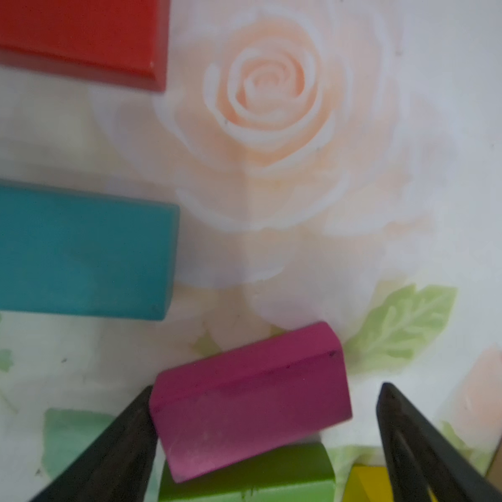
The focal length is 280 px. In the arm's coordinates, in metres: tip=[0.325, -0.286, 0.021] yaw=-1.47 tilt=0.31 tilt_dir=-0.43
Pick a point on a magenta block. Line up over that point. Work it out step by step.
Magenta block: at (249, 404)
Going straight down, the gripper lands at: (272, 402)
Error right in the picture ≈ -0.009 m
Error up in the picture ≈ 0.004 m
Picture right, in the arm's axes = (cos(yaw), sin(yaw)) = (cos(-1.47), sin(-1.47)) = (0.101, -0.995)
Picture up, in the arm's axes = (-sin(yaw), cos(yaw)) = (0.995, 0.101)
Move = error right · picture right + error up · picture up = -0.009 · (0.101, -0.995) + 0.004 · (0.995, 0.101) = (0.003, 0.009) m
Goal = tip + move = (0.325, -0.286) + (0.003, 0.009) = (0.328, -0.277) m
Distance to move = √(0.003² + 0.009²) = 0.009 m
Lined up already (within 0.02 m)? 0.009 < 0.02, so yes
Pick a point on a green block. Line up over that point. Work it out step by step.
Green block: at (249, 474)
Going straight down, the gripper lands at: (272, 402)
Error right in the picture ≈ -0.009 m
Error up in the picture ≈ -0.025 m
Picture right, in the arm's axes = (cos(yaw), sin(yaw)) = (cos(-1.47), sin(-1.47)) = (0.101, -0.995)
Picture up, in the arm's axes = (-sin(yaw), cos(yaw)) = (0.995, 0.101)
Move = error right · picture right + error up · picture up = -0.009 · (0.101, -0.995) + (-0.025) · (0.995, 0.101) = (-0.026, 0.006) m
Goal = tip + move = (0.325, -0.286) + (-0.026, 0.006) = (0.299, -0.280) m
Distance to move = √((-0.026)² + 0.006²) = 0.027 m
Lined up already (within 0.02 m)? 0.027 ≥ 0.02, so no
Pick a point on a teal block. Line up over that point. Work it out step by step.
Teal block: at (32, 246)
Going straight down, the gripper lands at: (272, 402)
Error right in the picture ≈ -0.062 m
Error up in the picture ≈ 0.054 m
Picture right, in the arm's axes = (cos(yaw), sin(yaw)) = (cos(-1.47), sin(-1.47)) = (0.101, -0.995)
Picture up, in the arm's axes = (-sin(yaw), cos(yaw)) = (0.995, 0.101)
Move = error right · picture right + error up · picture up = -0.062 · (0.101, -0.995) + 0.054 · (0.995, 0.101) = (0.047, 0.067) m
Goal = tip + move = (0.325, -0.286) + (0.047, 0.067) = (0.372, -0.219) m
Distance to move = √(0.047² + 0.067²) = 0.082 m
Lined up already (within 0.02 m)? 0.082 ≥ 0.02, so no
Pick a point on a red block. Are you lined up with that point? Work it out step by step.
Red block: at (53, 39)
Going straight down, the gripper lands at: (272, 402)
Error right in the picture ≈ -0.051 m
Error up in the picture ≈ 0.099 m
Picture right, in the arm's axes = (cos(yaw), sin(yaw)) = (cos(-1.47), sin(-1.47)) = (0.101, -0.995)
Picture up, in the arm's axes = (-sin(yaw), cos(yaw)) = (0.995, 0.101)
Move = error right · picture right + error up · picture up = -0.051 · (0.101, -0.995) + 0.099 · (0.995, 0.101) = (0.093, 0.061) m
Goal = tip + move = (0.325, -0.286) + (0.093, 0.061) = (0.418, -0.225) m
Distance to move = √(0.093² + 0.061²) = 0.111 m
Lined up (within 0.02 m)? 0.111 ≥ 0.02, so no
